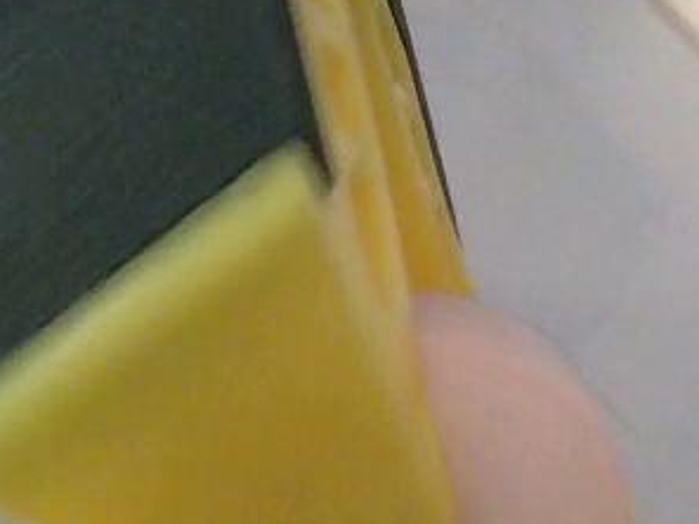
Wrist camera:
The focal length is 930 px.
Compute the depth of the point at (175, 192) in camera coordinates. Report lengths in cm. Return JSON.

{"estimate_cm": 5.6}

How far do you reckon the point at (128, 244) is from the point at (393, 38) in cm? Return JSON.

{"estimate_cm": 7.1}

Quick sanity check: the point at (128, 244) more than 7 centimeters out from the camera? Return JSON.

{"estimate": false}

